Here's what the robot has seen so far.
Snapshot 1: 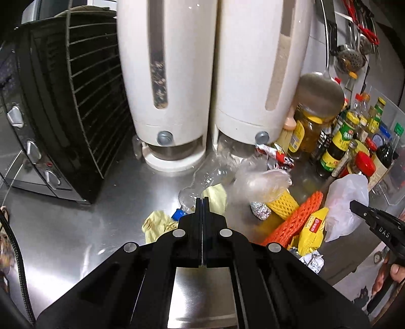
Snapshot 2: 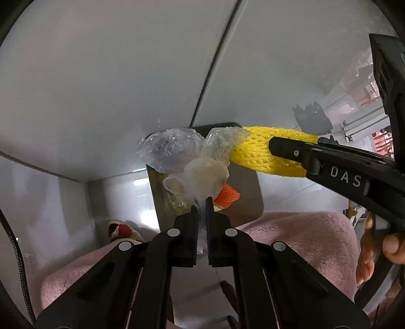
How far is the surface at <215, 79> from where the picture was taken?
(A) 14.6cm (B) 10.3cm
A
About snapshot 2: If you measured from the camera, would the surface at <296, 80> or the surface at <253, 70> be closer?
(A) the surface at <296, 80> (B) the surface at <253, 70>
B
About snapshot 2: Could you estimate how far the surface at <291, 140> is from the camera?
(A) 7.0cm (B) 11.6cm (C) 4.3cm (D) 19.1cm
B
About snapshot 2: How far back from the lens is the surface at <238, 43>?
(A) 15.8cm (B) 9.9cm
B
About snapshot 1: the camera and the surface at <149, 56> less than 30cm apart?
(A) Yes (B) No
A
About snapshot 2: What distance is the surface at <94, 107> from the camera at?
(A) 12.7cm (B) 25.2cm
A
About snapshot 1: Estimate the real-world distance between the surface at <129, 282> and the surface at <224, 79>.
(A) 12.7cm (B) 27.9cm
B
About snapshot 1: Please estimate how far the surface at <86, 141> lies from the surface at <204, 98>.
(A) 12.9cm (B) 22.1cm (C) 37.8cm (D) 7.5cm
B
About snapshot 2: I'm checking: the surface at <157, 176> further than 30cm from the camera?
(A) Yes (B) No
B
